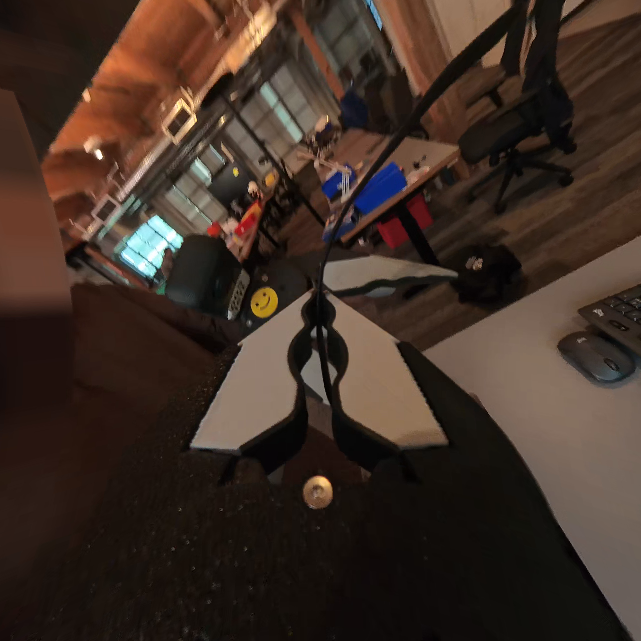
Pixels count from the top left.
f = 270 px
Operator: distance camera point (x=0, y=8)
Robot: 169 cm.
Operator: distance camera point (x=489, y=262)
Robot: 132 cm.
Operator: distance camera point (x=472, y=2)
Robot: 379 cm.
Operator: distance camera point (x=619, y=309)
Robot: 44 cm.
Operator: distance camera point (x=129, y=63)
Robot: 374 cm.
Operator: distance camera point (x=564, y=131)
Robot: 151 cm.
